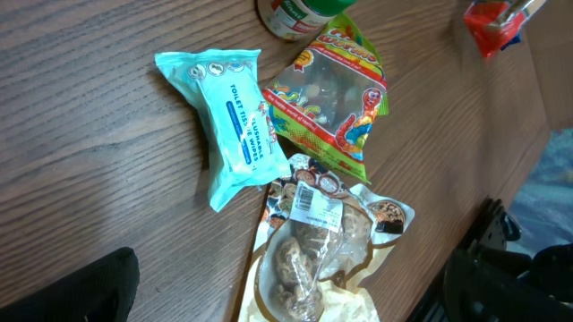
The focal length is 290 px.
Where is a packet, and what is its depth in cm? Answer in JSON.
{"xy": [211, 75], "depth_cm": 21.5}
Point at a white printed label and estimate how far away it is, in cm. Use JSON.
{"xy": [317, 209], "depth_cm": 27.2}
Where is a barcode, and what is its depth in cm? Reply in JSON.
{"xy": [305, 196], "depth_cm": 27.7}
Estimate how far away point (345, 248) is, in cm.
27.6
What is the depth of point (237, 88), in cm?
22.0
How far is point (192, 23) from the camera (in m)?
0.25
